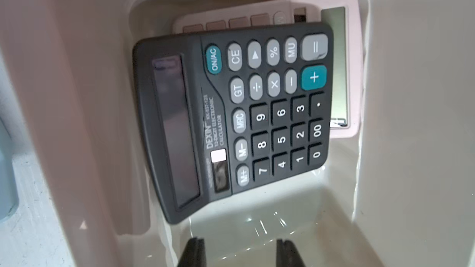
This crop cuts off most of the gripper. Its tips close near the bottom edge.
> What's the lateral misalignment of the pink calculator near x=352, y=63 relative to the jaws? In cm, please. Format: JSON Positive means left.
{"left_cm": -8.4}
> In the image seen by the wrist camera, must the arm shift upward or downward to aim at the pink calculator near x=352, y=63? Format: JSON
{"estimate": "up"}
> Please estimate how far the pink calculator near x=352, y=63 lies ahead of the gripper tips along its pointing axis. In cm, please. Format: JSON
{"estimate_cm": 15.5}
